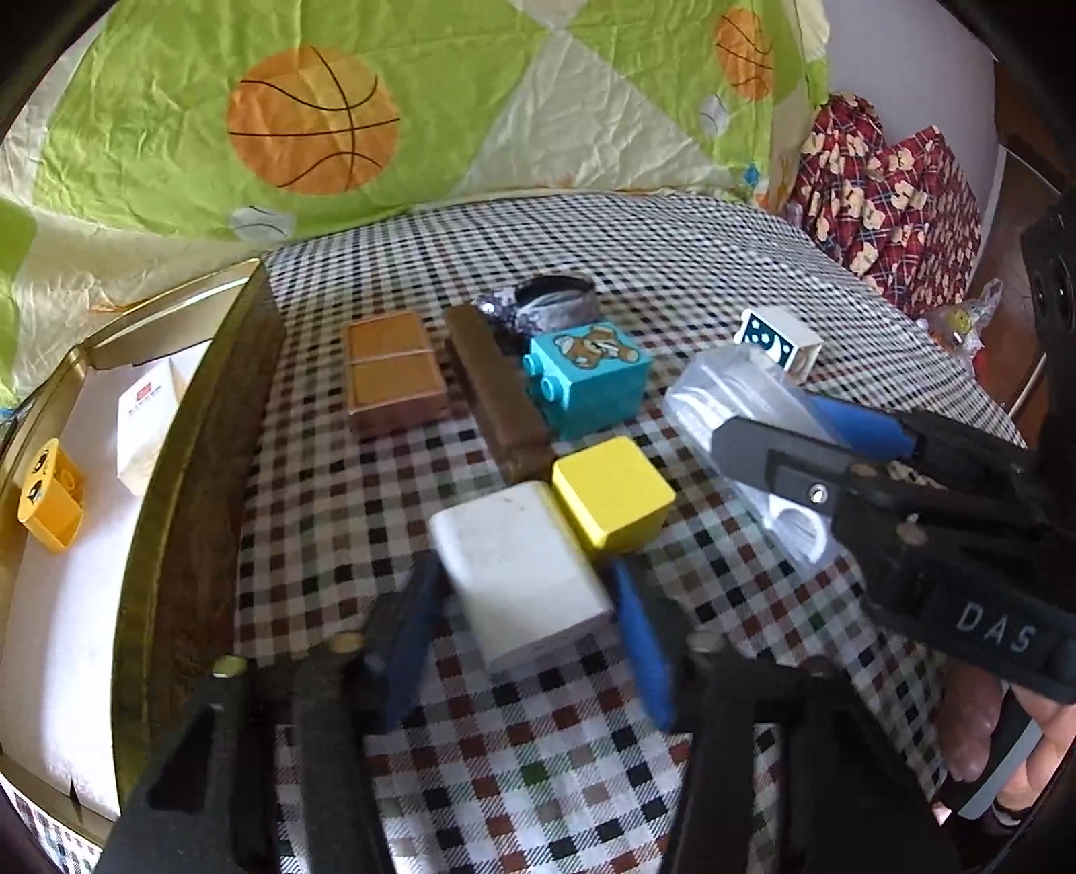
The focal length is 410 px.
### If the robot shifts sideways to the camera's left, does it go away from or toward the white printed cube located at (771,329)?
Away from

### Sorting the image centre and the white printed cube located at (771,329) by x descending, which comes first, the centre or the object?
The object

